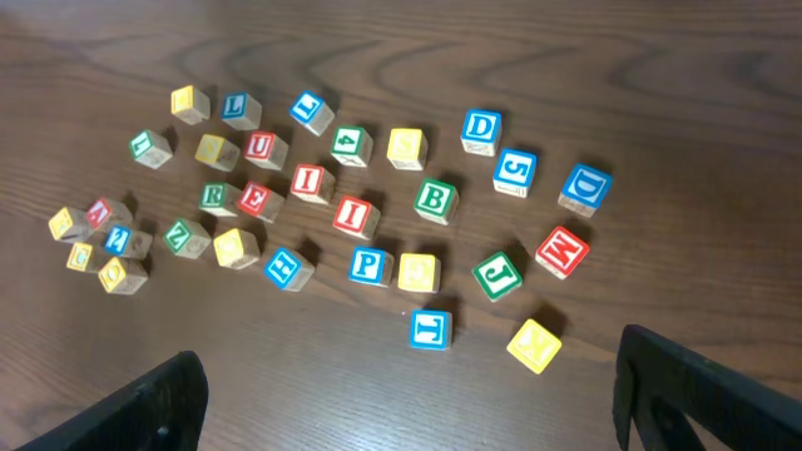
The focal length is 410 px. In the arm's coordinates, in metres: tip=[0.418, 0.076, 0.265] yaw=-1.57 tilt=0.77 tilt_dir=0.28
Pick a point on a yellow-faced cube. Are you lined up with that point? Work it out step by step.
Yellow-faced cube: at (407, 148)
Where the gripper would land, going straight down: (479, 357)
Error right in the picture ≈ -0.053 m
Error up in the picture ≈ 0.184 m
Picture right, in the arm's axes = (cos(yaw), sin(yaw)) = (cos(-1.57), sin(-1.57)) = (0.001, -1.000)
Picture up, in the arm's axes = (-sin(yaw), cos(yaw)) = (1.000, 0.001)
Move = error right × picture right + error up × picture up = -0.053 × (0.001, -1.000) + 0.184 × (1.000, 0.001) = (0.184, 0.053) m
Goal = tip + move = (0.418, 0.076) + (0.184, 0.053) = (0.602, 0.129) m
Distance to move = √(0.184² + 0.053²) = 0.191 m
Lined up (within 0.02 m)? 0.191 ≥ 0.02, so no
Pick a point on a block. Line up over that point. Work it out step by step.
Block: at (564, 249)
Where the gripper would land, going straight down: (479, 357)
Error right in the picture ≈ 0.072 m
Error up in the picture ≈ 0.081 m
Picture right, in the arm's axes = (cos(yaw), sin(yaw)) = (cos(-1.57), sin(-1.57)) = (0.001, -1.000)
Picture up, in the arm's axes = (-sin(yaw), cos(yaw)) = (1.000, 0.001)
Move = error right × picture right + error up × picture up = 0.072 × (0.001, -1.000) + 0.081 × (1.000, 0.001) = (0.081, -0.072) m
Goal = tip + move = (0.418, 0.076) + (0.081, -0.072) = (0.499, 0.004) m
Distance to move = √(0.081² + (-0.072)²) = 0.108 m
Lined up before the move (within 0.02 m)? 0.108 ≥ 0.02, so no
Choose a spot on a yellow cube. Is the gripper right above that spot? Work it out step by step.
Yellow cube: at (419, 267)
Where the gripper would land, going straight down: (479, 357)
Error right in the picture ≈ -0.045 m
Error up in the picture ≈ 0.073 m
Picture right, in the arm's axes = (cos(yaw), sin(yaw)) = (cos(-1.57), sin(-1.57)) = (0.001, -1.000)
Picture up, in the arm's axes = (-sin(yaw), cos(yaw)) = (1.000, 0.001)
Move = error right × picture right + error up × picture up = -0.045 × (0.001, -1.000) + 0.073 × (1.000, 0.001) = (0.073, 0.045) m
Goal = tip + move = (0.418, 0.076) + (0.073, 0.045) = (0.491, 0.121) m
Distance to move = √(0.073² + 0.045²) = 0.086 m
Lined up (within 0.02 m)? 0.086 ≥ 0.02, so no
